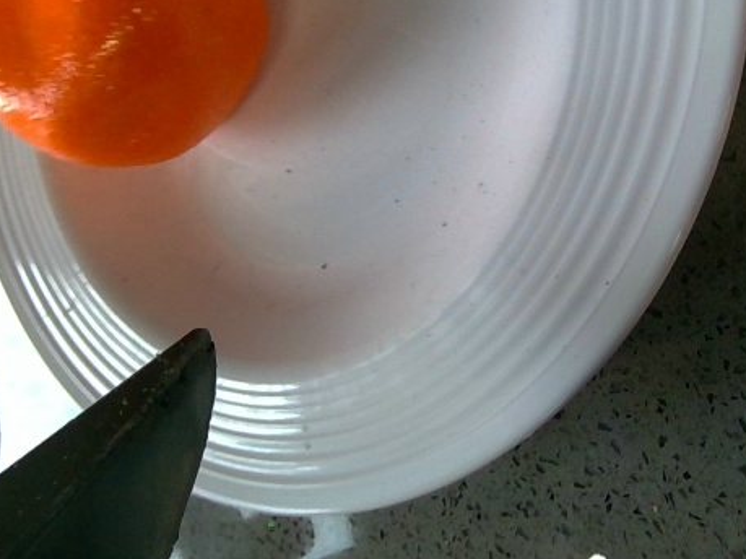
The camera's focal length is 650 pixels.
how far the orange near column 103, row 10 from gripper fingers
[mm]

Around 102 millimeters to the orange near column 103, row 10.

